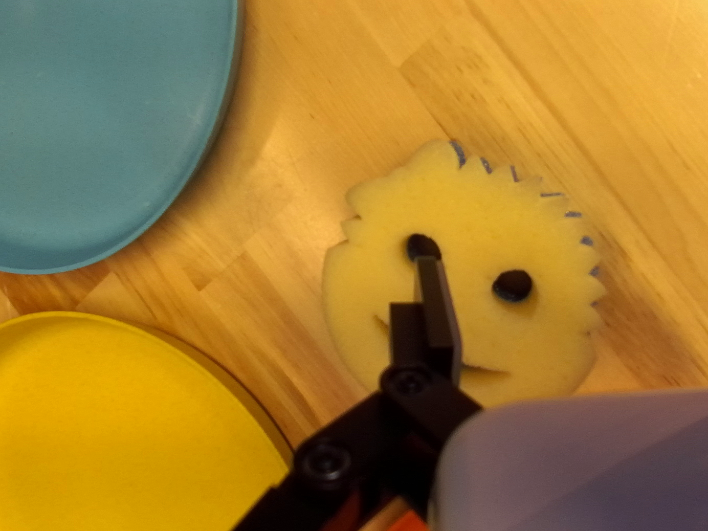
How much distance separates the camera from point [275, 349]? [millimeters] about 265 millimetres
Hey, which is nearer the camera, the sponge @ [495, 219] or point [212, 54]? the sponge @ [495, 219]
Which of point [562, 505] and point [80, 200] is at the front, depth-wise? point [562, 505]
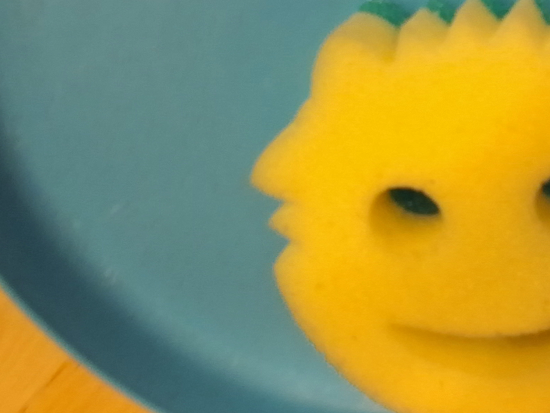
How much distance separates the camera from the yellow smiling sponge @ [485, 262]? [millimeters] about 156 millimetres
Hey, which is nearer the camera, point [212, 26] or point [154, 275]? point [212, 26]
Which of point [376, 153] and point [82, 333] is at the front, depth-wise? point [376, 153]
